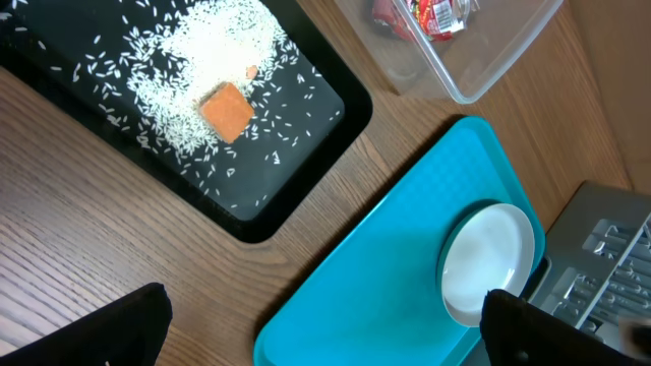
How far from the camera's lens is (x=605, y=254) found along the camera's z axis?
0.476 metres

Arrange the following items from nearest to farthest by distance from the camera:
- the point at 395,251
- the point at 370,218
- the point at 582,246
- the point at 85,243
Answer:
the point at 85,243
the point at 370,218
the point at 395,251
the point at 582,246

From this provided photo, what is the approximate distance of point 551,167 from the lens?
20.55 inches

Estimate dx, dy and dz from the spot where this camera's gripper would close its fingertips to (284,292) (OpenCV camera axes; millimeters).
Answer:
(-46, 87, 273)

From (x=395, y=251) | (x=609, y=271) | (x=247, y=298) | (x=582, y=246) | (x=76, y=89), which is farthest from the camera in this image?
(x=582, y=246)

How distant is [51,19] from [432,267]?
472 millimetres

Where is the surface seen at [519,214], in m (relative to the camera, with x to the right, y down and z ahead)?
(0.280, 0.044, 0.477)

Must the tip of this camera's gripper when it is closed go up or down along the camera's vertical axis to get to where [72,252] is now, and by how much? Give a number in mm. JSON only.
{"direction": "down", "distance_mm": 25}

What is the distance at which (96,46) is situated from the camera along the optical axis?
258 mm

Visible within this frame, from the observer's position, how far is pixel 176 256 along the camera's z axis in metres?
0.314

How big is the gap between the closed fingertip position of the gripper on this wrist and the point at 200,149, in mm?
246

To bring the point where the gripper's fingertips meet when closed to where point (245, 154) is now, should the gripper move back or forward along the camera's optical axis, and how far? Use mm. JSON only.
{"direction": "forward", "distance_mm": 226}

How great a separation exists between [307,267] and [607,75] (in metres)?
0.552

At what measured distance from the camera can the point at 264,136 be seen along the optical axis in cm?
32.5

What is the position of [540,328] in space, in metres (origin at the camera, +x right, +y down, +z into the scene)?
(0.046, 0.031, 0.071)

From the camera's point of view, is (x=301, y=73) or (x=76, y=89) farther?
(x=301, y=73)

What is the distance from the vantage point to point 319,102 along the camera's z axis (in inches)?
13.50

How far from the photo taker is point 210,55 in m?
0.292

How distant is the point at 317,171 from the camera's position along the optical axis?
0.337 metres

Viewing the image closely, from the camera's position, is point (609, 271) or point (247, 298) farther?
point (609, 271)

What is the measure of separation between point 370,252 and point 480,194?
0.607ft

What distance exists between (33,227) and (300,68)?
0.266 meters

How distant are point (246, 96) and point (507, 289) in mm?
479

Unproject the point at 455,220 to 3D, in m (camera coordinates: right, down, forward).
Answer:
(0.176, 0.049, 0.452)

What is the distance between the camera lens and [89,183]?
10.80 inches

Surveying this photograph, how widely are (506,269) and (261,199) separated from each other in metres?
0.402
